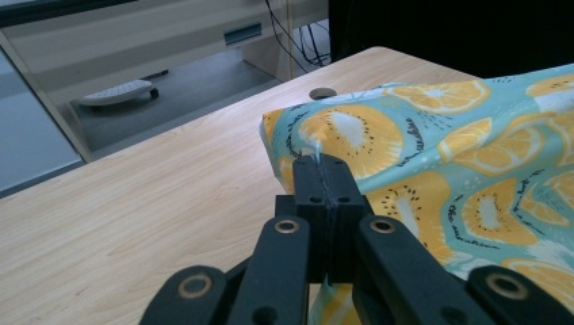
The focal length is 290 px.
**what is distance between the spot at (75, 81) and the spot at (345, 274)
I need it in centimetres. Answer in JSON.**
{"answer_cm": 143.8}

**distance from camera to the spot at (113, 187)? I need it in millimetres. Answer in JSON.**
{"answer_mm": 388}

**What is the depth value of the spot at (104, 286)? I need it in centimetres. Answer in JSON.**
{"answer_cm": 28.3}

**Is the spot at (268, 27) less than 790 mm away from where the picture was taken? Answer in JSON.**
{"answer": false}

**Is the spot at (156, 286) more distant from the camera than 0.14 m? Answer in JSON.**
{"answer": true}

